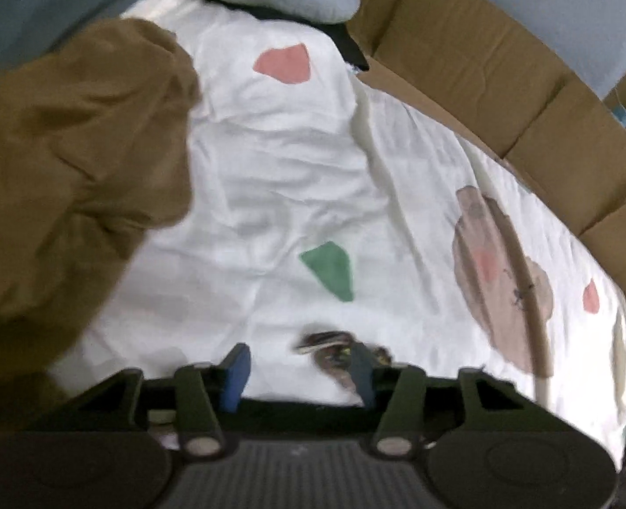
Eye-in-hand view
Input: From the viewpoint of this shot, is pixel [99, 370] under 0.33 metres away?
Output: Yes.
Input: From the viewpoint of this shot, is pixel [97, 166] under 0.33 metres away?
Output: Yes.
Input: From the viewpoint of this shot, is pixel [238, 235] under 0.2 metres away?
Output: No.
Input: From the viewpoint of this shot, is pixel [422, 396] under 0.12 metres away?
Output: Yes.
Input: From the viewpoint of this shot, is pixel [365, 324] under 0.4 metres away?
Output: Yes.
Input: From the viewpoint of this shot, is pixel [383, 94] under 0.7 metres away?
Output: Yes.
